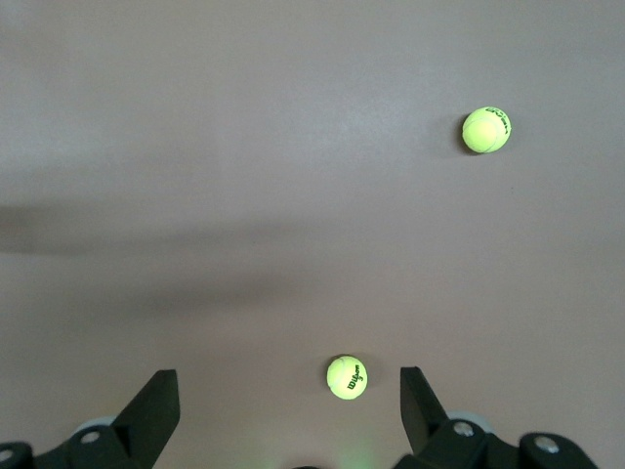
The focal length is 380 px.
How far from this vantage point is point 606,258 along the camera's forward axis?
639mm

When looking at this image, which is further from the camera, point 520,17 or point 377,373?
point 377,373

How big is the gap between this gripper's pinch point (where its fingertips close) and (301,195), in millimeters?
468

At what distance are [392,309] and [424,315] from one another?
0.058m

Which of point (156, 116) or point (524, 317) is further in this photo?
point (524, 317)

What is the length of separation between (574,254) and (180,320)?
687 mm

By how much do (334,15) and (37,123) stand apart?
0.492m

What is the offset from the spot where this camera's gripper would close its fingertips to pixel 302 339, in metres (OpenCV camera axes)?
(-0.012, 0.122, 0.501)

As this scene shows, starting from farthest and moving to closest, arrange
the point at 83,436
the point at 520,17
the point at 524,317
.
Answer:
the point at 524,317 → the point at 520,17 → the point at 83,436

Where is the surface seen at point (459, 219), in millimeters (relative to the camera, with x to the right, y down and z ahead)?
(239, -28, 625)

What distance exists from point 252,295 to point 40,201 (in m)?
0.379

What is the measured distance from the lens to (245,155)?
60.2 centimetres

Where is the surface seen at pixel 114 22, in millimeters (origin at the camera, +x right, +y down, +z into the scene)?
(-301, -320, 562)

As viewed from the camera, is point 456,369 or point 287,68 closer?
point 287,68

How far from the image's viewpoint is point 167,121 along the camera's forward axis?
0.591 m

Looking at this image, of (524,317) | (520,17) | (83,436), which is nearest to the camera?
(83,436)

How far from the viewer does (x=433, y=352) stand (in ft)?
2.201

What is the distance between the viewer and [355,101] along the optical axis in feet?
1.925

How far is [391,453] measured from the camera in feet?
2.337

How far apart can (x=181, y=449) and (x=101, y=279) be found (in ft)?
1.160

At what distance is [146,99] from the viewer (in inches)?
22.99

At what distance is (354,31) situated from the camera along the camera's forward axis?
56.7cm

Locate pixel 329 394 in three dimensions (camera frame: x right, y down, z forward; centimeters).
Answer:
(2.7, 28.8, 68.6)

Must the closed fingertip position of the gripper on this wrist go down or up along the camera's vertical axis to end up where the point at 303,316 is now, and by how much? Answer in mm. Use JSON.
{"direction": "down", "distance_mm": 79}

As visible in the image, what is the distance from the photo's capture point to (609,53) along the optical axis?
576mm

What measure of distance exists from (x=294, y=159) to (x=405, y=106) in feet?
0.634

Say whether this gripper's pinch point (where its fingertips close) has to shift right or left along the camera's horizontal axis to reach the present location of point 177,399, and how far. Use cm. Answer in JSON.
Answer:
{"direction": "left", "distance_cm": 4.5}
